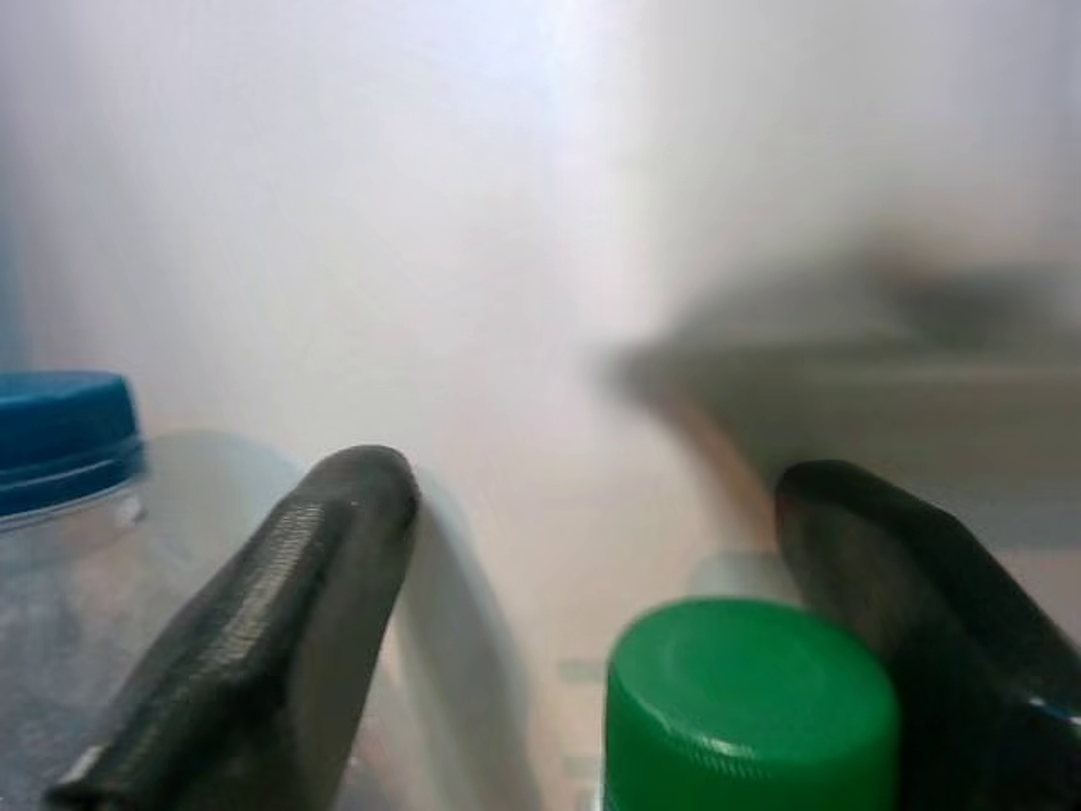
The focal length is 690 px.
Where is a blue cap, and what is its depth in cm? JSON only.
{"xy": [70, 426], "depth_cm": 7.7}
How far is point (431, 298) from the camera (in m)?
0.103
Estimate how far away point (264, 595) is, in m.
0.062
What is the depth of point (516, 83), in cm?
9.1
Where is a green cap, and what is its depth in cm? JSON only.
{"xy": [749, 705], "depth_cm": 6.1}
